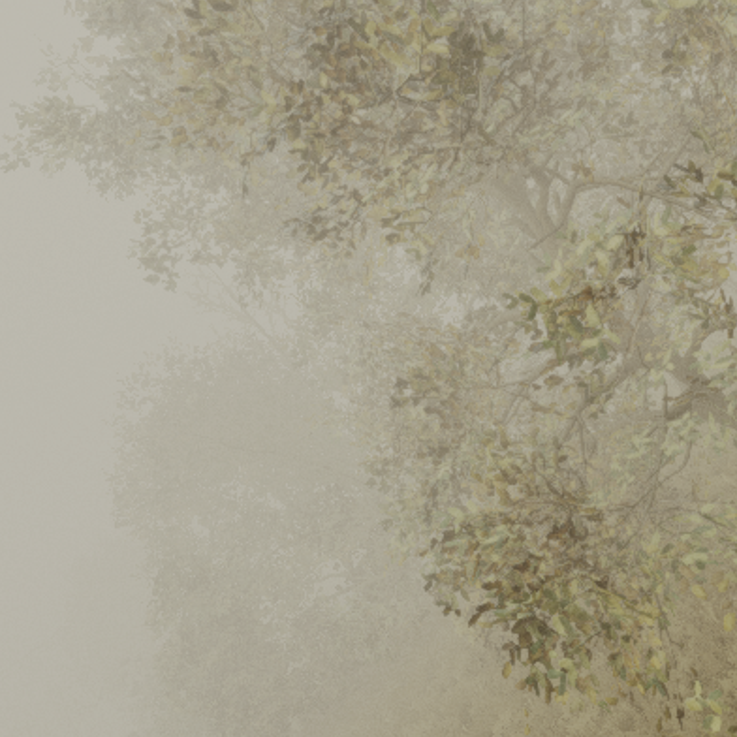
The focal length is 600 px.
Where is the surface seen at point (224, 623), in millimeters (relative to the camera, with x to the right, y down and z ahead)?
(-4121, 7380, 19904)

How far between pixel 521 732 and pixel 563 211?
8316 millimetres

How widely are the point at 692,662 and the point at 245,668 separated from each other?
1587 centimetres

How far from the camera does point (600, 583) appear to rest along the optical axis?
19.4 feet

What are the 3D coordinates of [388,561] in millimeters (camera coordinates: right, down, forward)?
(706, 5378, 18376)

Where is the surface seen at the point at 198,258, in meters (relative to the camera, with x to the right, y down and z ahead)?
(-2.87, -1.98, 10.57)

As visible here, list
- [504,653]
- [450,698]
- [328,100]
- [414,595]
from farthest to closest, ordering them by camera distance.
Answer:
[414,595], [450,698], [504,653], [328,100]

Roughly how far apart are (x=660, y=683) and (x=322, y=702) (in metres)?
17.0

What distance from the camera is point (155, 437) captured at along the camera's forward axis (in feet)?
69.4

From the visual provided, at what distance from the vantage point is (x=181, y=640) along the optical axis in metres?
20.2

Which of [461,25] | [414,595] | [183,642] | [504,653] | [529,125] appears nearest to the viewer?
[461,25]

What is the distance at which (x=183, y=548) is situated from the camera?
20050 millimetres

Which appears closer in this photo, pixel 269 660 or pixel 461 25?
pixel 461 25

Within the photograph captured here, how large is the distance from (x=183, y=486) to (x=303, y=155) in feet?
58.7

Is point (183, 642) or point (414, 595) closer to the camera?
point (414, 595)

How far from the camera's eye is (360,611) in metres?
18.5

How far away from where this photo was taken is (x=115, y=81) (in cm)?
1041

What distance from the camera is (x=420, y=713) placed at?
14.6 meters

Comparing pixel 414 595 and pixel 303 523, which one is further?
pixel 303 523

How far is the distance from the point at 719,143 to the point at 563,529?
14.1 ft

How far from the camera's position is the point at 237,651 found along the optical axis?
20.8 metres

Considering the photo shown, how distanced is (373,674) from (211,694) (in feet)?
16.5
